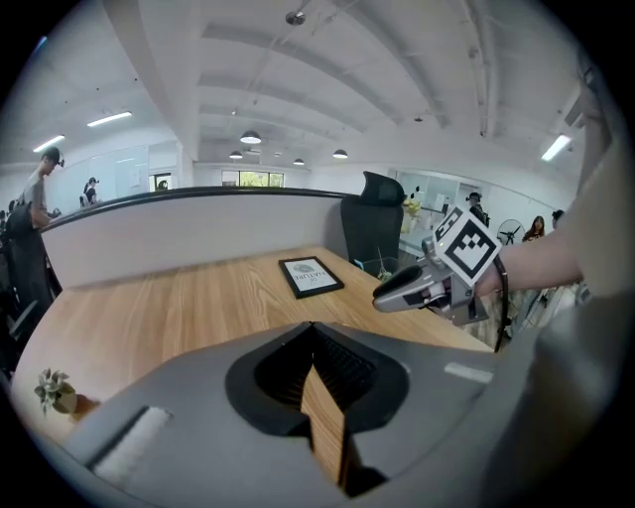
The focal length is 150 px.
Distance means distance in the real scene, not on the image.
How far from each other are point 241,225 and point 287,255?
22.0 centimetres

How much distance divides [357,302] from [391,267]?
628mm

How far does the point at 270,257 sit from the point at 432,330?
598 millimetres

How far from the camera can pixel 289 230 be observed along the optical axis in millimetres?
668

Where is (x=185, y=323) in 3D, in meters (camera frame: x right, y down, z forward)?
(-0.292, 0.159, 0.254)

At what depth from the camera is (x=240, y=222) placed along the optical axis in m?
0.525

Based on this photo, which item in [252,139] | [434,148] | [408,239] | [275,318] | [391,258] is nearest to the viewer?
[275,318]

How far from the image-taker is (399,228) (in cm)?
92.3

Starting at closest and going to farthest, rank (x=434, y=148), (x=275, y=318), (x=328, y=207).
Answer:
(x=275, y=318) → (x=328, y=207) → (x=434, y=148)

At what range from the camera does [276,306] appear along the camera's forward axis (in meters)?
0.362

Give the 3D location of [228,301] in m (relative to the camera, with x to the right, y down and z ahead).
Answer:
(-0.226, 0.125, 0.348)

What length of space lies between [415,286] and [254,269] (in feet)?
1.560

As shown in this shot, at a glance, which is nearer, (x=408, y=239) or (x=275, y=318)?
(x=275, y=318)

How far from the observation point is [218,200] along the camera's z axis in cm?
44.9

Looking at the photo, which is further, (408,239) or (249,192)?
(408,239)

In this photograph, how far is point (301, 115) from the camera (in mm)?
3941

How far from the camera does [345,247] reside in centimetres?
96.4

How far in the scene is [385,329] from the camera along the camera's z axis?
319 millimetres

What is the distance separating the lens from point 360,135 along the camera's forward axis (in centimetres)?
474.6

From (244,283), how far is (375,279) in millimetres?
452

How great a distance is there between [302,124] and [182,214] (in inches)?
239.98

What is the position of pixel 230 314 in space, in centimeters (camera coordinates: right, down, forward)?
(-20.1, 14.5, 31.2)

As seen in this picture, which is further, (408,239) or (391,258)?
(408,239)
